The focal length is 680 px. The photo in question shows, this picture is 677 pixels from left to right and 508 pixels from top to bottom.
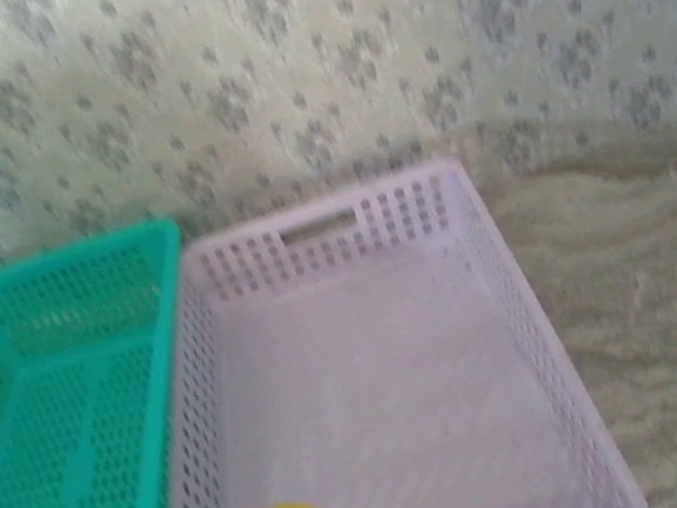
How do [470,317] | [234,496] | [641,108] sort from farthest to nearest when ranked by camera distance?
[641,108], [470,317], [234,496]

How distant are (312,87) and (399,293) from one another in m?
0.190

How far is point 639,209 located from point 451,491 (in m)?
0.296

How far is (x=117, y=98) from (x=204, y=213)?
0.139 meters

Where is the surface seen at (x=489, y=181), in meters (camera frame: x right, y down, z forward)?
(0.142, -0.068, 0.668)

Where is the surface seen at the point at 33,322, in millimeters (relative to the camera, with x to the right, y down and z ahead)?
(-298, 67, 634)

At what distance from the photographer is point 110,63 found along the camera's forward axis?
21.56 inches

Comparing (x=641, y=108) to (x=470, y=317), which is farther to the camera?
(x=641, y=108)

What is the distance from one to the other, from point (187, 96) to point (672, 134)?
436mm

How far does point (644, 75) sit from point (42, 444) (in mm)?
617

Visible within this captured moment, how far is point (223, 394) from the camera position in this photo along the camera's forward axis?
0.556 metres

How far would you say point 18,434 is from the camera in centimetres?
58.8

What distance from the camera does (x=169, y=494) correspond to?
401 mm

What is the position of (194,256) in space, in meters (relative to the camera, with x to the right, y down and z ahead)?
(-0.127, 0.002, 0.586)

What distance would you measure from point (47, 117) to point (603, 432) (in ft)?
1.597

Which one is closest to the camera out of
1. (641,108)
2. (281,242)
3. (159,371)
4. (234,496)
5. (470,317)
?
(159,371)

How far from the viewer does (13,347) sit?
63.9cm

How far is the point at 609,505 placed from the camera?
382 millimetres

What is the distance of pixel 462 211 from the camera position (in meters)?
0.593

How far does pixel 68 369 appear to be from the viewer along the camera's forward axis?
63.2 centimetres

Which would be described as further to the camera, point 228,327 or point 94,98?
point 228,327

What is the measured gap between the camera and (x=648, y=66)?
2.019ft

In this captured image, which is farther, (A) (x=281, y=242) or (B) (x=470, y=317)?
(A) (x=281, y=242)
